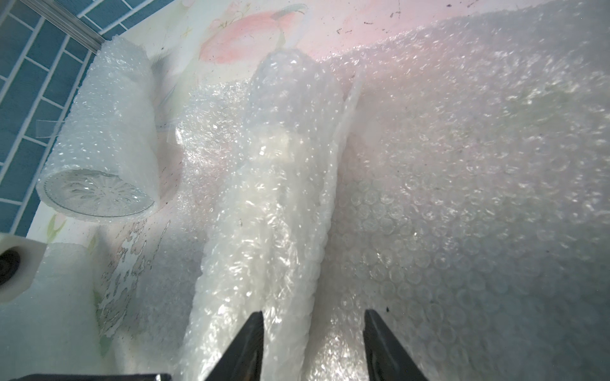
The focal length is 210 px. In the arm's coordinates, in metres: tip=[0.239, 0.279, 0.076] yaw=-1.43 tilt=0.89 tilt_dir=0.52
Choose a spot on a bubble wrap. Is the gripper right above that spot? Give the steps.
Bubble wrap: pixel (98, 181)
Going straight down, the gripper lands at: (346, 305)
Gap right in the picture ≈ -0.231 m
Gap up in the picture ≈ 0.100 m
Picture right, in the arm's axes = (cos(yaw), sin(yaw)) = (cos(-1.43), sin(-1.43)) = (0.140, -0.990)
Picture up, in the arm's axes = (-sin(yaw), cos(yaw)) = (0.990, 0.140)
Move = gap right × picture right + gap up × picture up = -0.231 × (0.140, -0.990) + 0.100 × (0.990, 0.140) = (0.067, 0.243) m
Goal = tip + move = (0.239, 0.279) + (0.067, 0.243) = (0.306, 0.522) m
Distance to move = √(0.067² + 0.243²) = 0.252 m
Lined up (within 0.02 m)? 0.252 ≥ 0.02, so no
